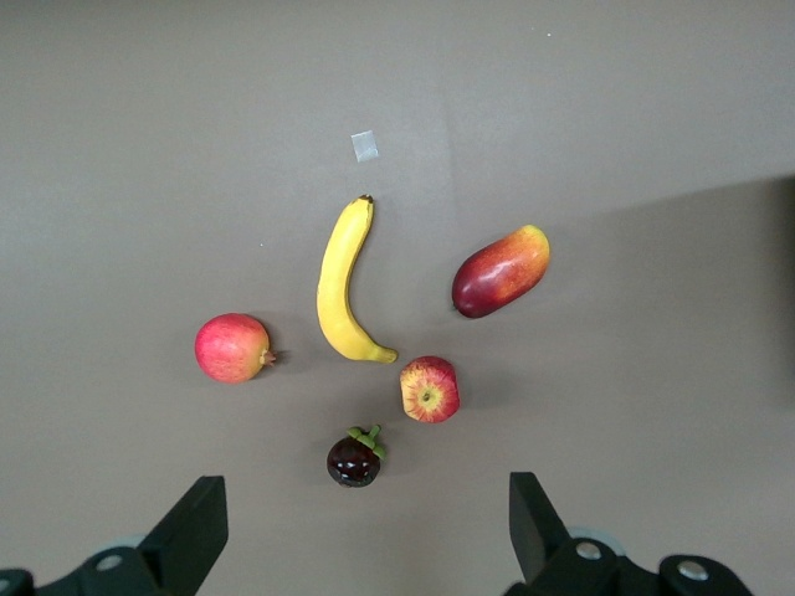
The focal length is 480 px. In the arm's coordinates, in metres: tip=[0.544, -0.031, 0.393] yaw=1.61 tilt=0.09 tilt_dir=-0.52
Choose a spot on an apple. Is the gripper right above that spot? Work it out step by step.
Apple: at (430, 389)
Going straight down, the gripper lands at: (408, 301)
Gap right in the image: about 0.024 m
Gap up in the image: about -0.084 m
Image right, in the arm's axes = (cos(yaw), sin(yaw)) = (cos(1.61), sin(1.61)) = (-0.039, 0.999)
Image up, in the arm's axes = (-sin(yaw), cos(yaw)) = (-0.999, -0.039)
Move = gap right * image right + gap up * image up = 0.024 * (-0.039, 0.999) + (-0.084) * (-0.999, -0.039) = (0.083, 0.027) m
Goal = tip + move = (0.544, -0.031) + (0.083, 0.027) = (0.627, -0.004) m
Distance to move = sqrt(0.083^2 + 0.027^2) = 0.087 m
Lined up (within 0.02 m)? 0.087 >= 0.02, so no
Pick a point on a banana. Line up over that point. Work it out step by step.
Banana: at (338, 299)
Going straight down, the gripper lands at: (408, 301)
Gap right in the image: about -0.075 m
Gap up in the image: about 0.009 m
Image right, in the arm's axes = (cos(yaw), sin(yaw)) = (cos(1.61), sin(1.61)) = (-0.039, 0.999)
Image up, in the arm's axes = (-sin(yaw), cos(yaw)) = (-0.999, -0.039)
Move = gap right * image right + gap up * image up = -0.075 * (-0.039, 0.999) + 0.009 * (-0.999, -0.039) = (-0.006, -0.075) m
Goal = tip + move = (0.544, -0.031) + (-0.006, -0.075) = (0.538, -0.106) m
Distance to move = sqrt((-0.006)^2 + (-0.075)^2) = 0.075 m
Lined up before moving (within 0.02 m)? 0.075 >= 0.02, so no
